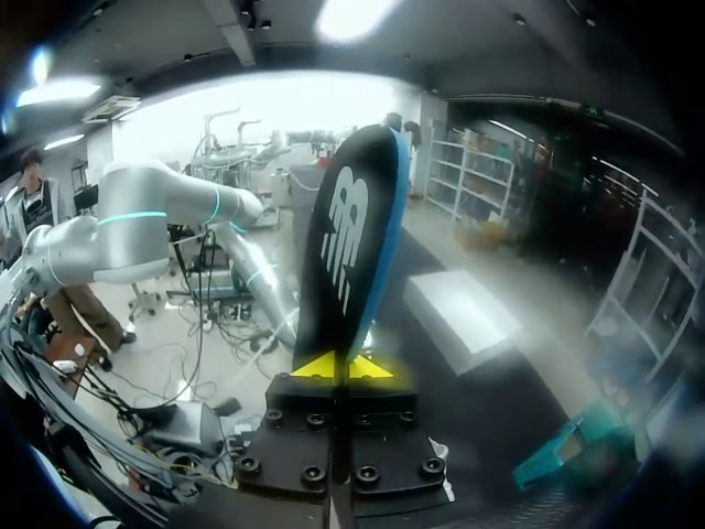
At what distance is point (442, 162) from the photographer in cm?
427.2

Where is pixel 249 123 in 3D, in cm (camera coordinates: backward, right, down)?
(-277.4, -142.3, -212.5)

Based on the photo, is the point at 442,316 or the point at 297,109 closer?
the point at 442,316

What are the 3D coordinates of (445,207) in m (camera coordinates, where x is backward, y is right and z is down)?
(-4.414, 2.082, -1.233)

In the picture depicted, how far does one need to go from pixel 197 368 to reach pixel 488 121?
19.742 feet

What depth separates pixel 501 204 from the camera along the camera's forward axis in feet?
9.328

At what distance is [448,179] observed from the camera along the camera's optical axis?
424.8 cm

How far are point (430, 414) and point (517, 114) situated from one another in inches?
200.66

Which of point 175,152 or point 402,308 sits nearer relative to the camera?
point 402,308

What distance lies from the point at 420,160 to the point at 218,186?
5.058m

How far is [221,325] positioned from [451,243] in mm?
3177

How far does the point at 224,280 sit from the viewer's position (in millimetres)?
1754

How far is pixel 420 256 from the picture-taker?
1.156m

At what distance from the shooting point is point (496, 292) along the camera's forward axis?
2.225m

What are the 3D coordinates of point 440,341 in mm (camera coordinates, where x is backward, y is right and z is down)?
(-640, 287, 224)

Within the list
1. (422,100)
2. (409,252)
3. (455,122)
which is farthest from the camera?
(455,122)

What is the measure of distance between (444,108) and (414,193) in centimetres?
224.0

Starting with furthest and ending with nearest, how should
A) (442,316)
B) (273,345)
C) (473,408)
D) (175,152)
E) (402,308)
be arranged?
(175,152) → (273,345) → (402,308) → (442,316) → (473,408)

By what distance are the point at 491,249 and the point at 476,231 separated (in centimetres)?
48.9

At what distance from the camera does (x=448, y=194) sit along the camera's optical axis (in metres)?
4.341

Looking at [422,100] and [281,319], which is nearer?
[281,319]

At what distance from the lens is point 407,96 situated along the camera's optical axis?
12.491ft

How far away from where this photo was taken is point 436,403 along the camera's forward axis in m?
0.494
